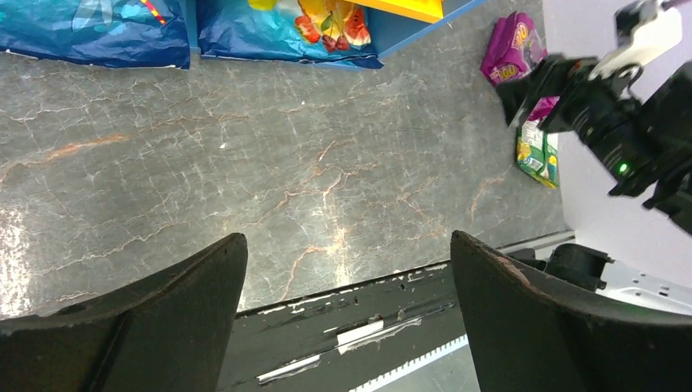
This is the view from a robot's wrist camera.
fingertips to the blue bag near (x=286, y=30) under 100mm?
no
